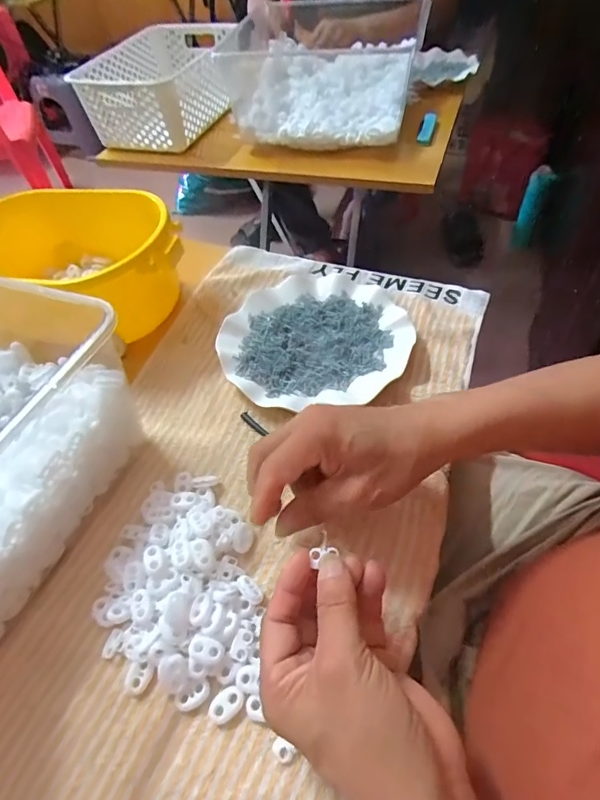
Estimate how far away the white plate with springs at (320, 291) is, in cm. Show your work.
Endpoints: (215, 340), (416, 340)
Physical size ~ 20.1 cm
Size in the image = 416 - 215 = 201 px
Focal length ~ 460 px
Distance = focal length * physical size / size in the image = 460 * 20.1 / 201 = 46.0 cm
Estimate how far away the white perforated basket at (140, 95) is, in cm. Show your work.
Endpoints: (65, 81), (219, 81)
Physical size ~ 28.3 cm
Size in the image = 219 - 65 = 154 px
Distance = focal length * physical size / size in the image = 460 * 28.3 / 154 = 84.5 cm
